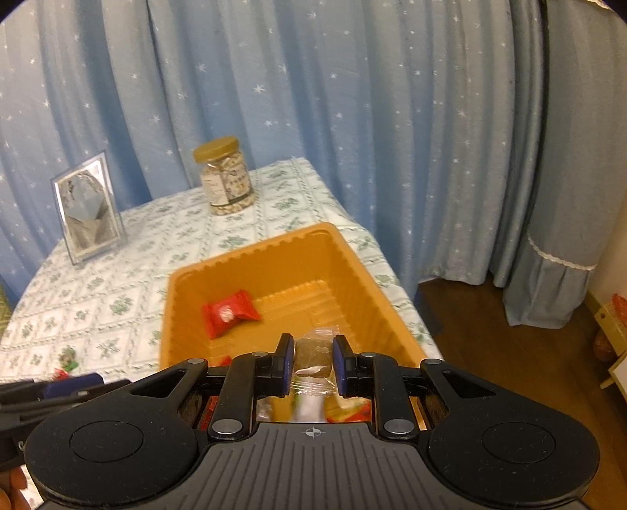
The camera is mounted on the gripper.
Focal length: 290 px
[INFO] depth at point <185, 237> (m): 0.530
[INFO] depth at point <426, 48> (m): 0.649
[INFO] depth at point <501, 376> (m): 0.939
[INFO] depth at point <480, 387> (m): 0.069
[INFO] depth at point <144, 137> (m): 0.637
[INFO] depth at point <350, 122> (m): 0.813
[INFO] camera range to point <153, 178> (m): 0.715
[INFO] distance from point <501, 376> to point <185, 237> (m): 1.178
